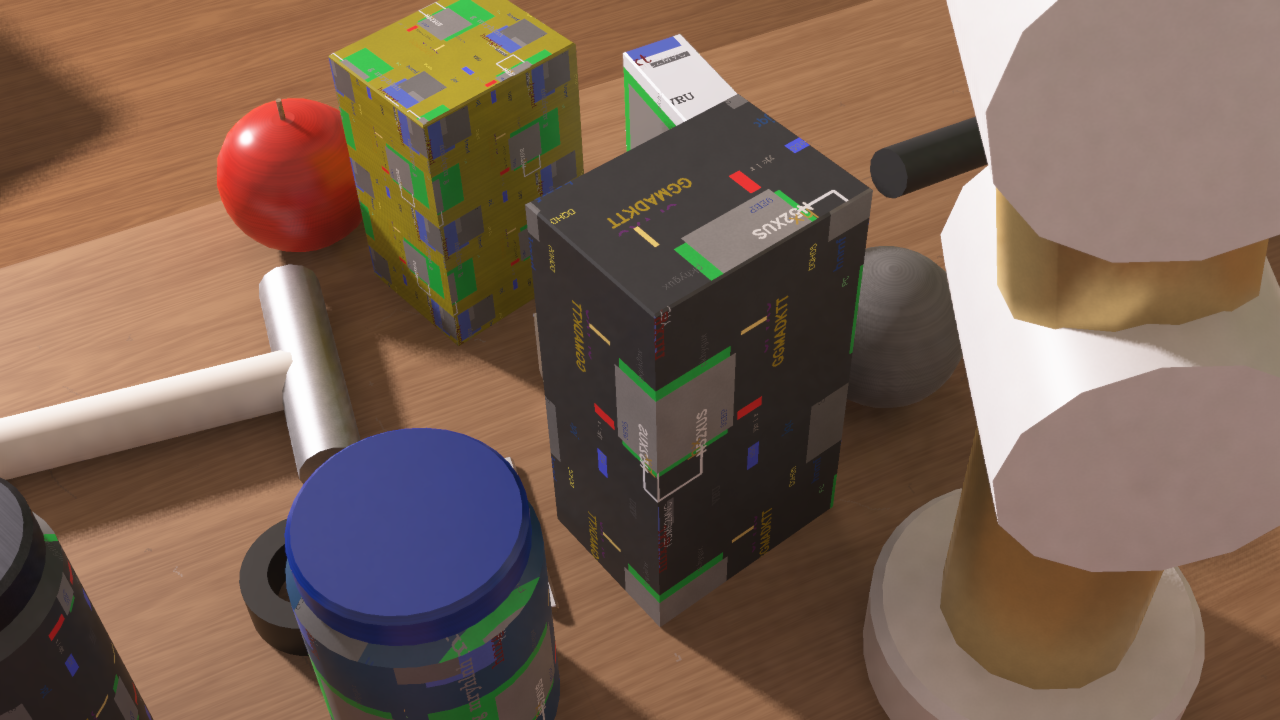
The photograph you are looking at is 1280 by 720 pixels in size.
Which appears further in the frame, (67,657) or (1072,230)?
(67,657)

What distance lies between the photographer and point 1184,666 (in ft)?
1.620

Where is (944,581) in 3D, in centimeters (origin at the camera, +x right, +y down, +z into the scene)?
(10.5, 7.6, 50.7)

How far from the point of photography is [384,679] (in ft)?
1.448

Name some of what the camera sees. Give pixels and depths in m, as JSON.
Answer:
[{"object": "box", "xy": [697, 347], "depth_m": 0.451}, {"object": "jar", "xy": [423, 582], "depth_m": 0.432}]

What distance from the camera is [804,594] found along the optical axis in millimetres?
557

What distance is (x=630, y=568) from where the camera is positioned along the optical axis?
543mm

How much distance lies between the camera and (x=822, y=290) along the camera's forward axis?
479 millimetres

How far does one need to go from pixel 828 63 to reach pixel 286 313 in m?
0.327

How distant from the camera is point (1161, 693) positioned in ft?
1.598

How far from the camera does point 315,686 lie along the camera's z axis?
0.535m

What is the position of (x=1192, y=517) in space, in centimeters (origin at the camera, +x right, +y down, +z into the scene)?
(14.8, 4.2, 39.5)

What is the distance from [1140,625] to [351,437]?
30.4 centimetres

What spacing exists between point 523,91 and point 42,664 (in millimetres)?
287

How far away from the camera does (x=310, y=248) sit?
2.207 feet

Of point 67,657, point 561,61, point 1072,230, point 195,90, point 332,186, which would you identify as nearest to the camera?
point 1072,230

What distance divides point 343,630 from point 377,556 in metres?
0.024

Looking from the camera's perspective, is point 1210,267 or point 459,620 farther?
point 459,620
